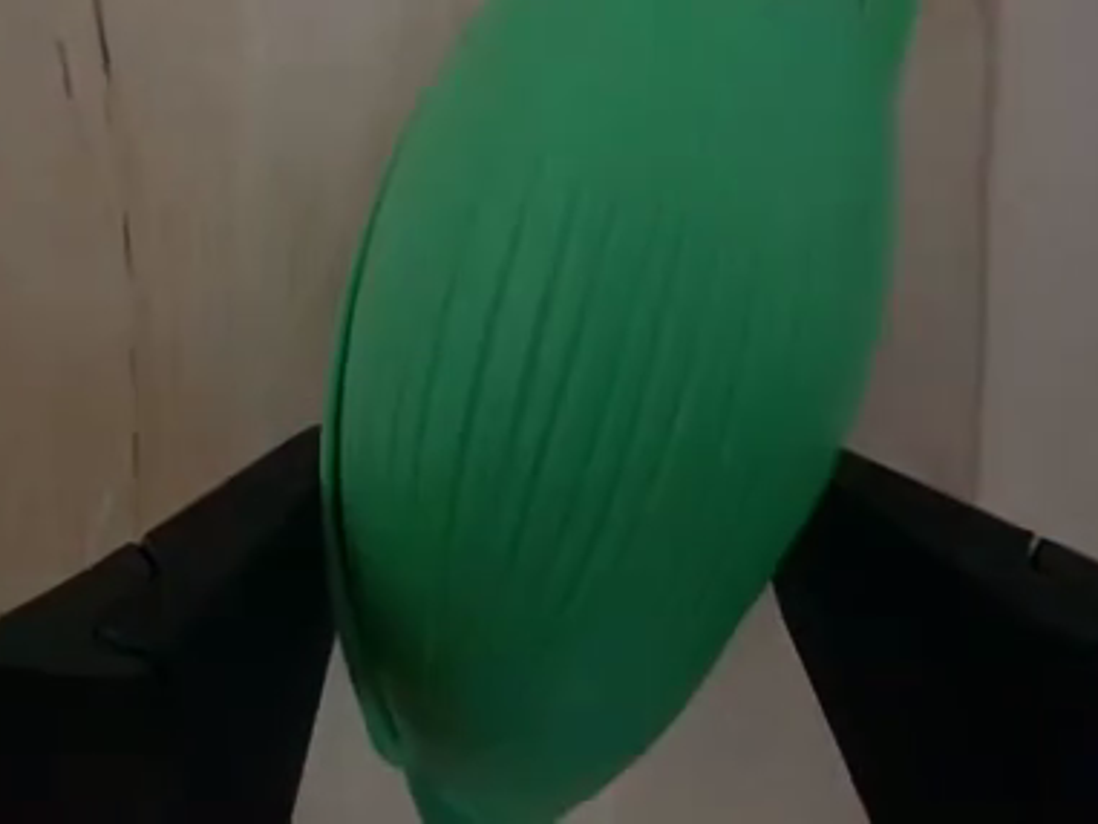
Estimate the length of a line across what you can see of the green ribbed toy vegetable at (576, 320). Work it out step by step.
True size ≈ 4.5 cm
Edge pixels: (360, 262), (857, 397)
Size in the image = sqrt((857 - 360)^2 + (397 - 262)^2) = 515 px
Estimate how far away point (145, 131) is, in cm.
10.8
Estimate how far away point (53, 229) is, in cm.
10.8
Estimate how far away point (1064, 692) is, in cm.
6.0
